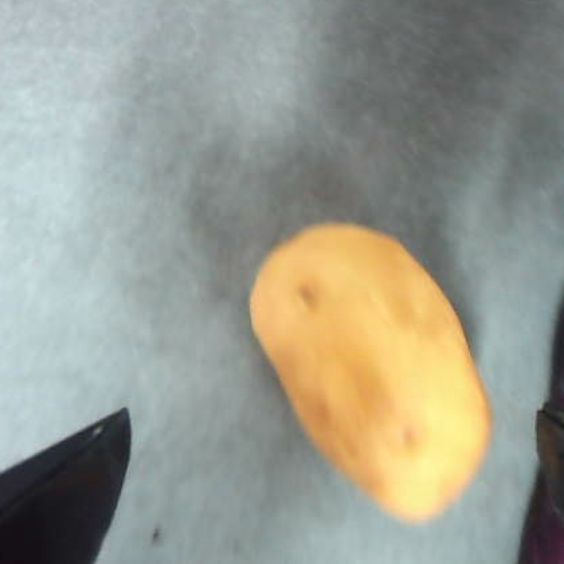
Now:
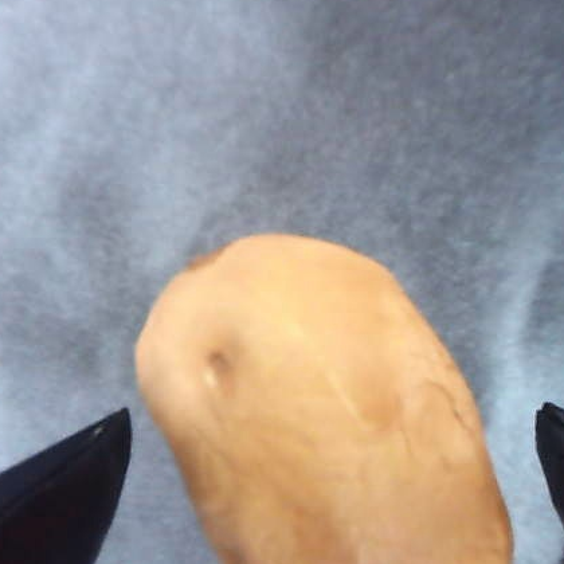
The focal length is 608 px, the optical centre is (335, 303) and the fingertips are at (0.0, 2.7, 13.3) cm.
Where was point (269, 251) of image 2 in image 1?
[329, 234]
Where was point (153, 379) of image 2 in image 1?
[267, 311]
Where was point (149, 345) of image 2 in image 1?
[262, 293]
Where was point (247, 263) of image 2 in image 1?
[318, 240]
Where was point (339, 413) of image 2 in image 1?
[379, 316]
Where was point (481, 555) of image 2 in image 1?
[469, 409]
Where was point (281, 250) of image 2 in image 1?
[337, 232]
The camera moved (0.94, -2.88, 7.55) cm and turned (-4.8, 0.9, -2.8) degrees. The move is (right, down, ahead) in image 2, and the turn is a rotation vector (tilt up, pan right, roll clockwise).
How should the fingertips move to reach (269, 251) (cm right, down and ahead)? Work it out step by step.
Match in image 1: (329, 234)
Lens distortion: small
With the camera's turn undone = (329, 234) rotated by (4.8, -0.9, 2.8) degrees = (324, 181)
Shift in y = 181 - 251 = -70 px
Pixels from centre = 181 - 303 = -122 px
Depth = (focal length · move down - pixels from centre · move ahead) / shift = (608 · (-2.88) - (-122) · 7.55) / (-70) = (-1751.04 - (-921.1)) / (-70) = -829.94 / (-70) = 11.9 cm
Right of the camera = (x - centre x) · depth / focal length = (269 - 335) · 11.9 / 608 = -1.3 cm
Down from the camera = (y - centre y) · depth / focal length = (251 - 303) · 11.9 / 608 = -1.0 cm
From the fingertips = (right, down, depth) - fingertips = (-1.3, -1.0, 11.9) - (0.0, 2.7, 13.3) = (-1.3, -3.7, -1.4) cm
If I closed now, would that point be between the fingertips? no
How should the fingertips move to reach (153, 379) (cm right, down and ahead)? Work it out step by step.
Match in image 1: (267, 311)
Lens distortion: small
With the camera's turn undone = (267, 311) rotated by (4.8, -0.9, 2.8) degrees = (258, 256)
Shift in y = 256 - 379 = -123 px
Pixels from centre = 256 - 303 = -47 px
Depth = (focal length · move down - pixels from centre · move ahead) / shift = (608 · (-2.88) - (-47) · 7.55) / (-123) = (-1751.04 - (-354.85)) / (-123) = -1396.19 / (-123) = 11.4 cm
Right of the camera = (x - centre x) · depth / focal length = (153 - 335) · 11.4 / 608 = -3.4 cm
Down from the camera = (y - centre y) · depth / focal length = (379 - 303) · 11.4 / 608 = 1.4 cm
From the fingertips = (right, down, depth) - fingertips = (-3.4, 1.4, 11.4) - (0.0, 2.7, 13.3) = (-3.4, -1.3, -1.9) cm
If I closed now, would that point be between the fingertips? no
